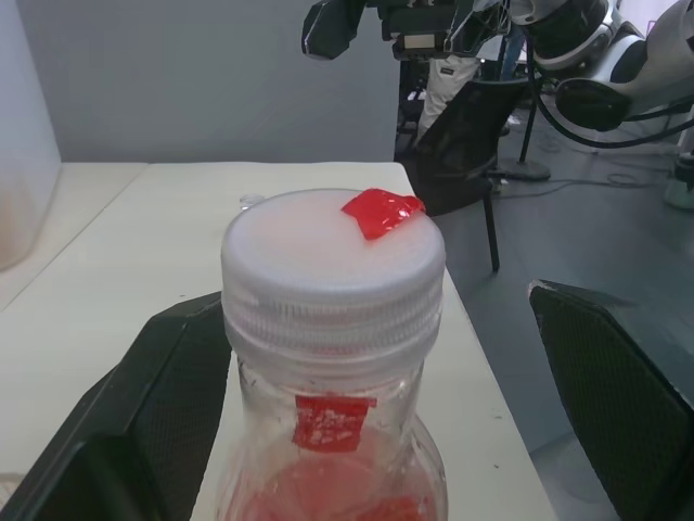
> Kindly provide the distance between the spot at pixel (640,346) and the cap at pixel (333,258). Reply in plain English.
Taking depth into account, the spot at pixel (640,346) and the cap at pixel (333,258) are 1.9in apart.
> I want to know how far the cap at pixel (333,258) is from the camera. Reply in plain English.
The cap at pixel (333,258) has a depth from the camera of 2.5in.
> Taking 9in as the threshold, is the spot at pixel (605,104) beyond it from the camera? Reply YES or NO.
YES
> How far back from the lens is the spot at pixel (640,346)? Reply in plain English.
The depth of the spot at pixel (640,346) is 2.6in.
